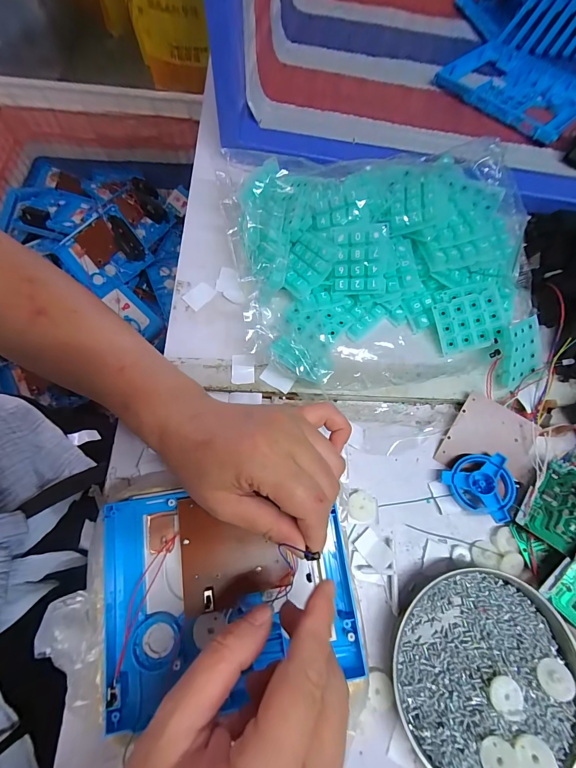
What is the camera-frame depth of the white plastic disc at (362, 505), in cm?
28.6
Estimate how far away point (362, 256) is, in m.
0.292
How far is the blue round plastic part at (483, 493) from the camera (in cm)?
29.1
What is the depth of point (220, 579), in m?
0.224
